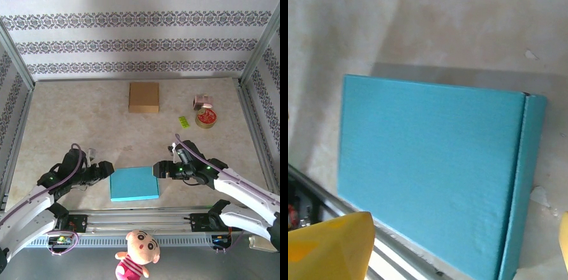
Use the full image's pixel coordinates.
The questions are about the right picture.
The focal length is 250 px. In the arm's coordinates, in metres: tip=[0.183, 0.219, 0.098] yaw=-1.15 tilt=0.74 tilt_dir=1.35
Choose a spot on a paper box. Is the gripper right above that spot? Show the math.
Paper box: pixel (434, 166)
Going straight down, the gripper lands at: (546, 177)
Gap right in the image: about -0.072 m
Gap up in the image: about 0.006 m
Image right, in the arm's axes = (cos(yaw), sin(yaw)) = (cos(-1.15), sin(-1.15)) = (0.408, -0.913)
Image up, in the arm's axes = (-sin(yaw), cos(yaw)) = (0.913, 0.408)
Move = gap right * image right + gap up * image up = -0.072 * (0.408, -0.913) + 0.006 * (0.913, 0.408) = (-0.024, 0.068) m
Goal = tip + move = (0.183, 0.219) + (-0.024, 0.068) = (0.159, 0.287) m
Distance to move = sqrt((-0.024)^2 + 0.068^2) = 0.072 m
Lined up (within 0.02 m)? 0.072 >= 0.02, so no
